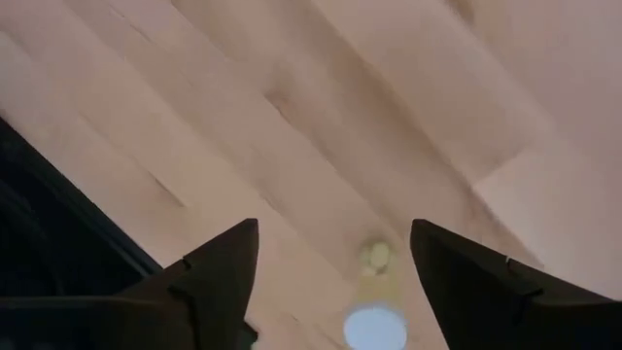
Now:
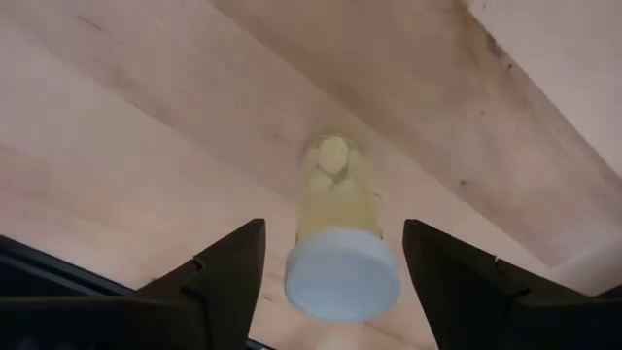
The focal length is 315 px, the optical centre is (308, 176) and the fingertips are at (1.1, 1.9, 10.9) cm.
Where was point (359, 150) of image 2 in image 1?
[396, 256]
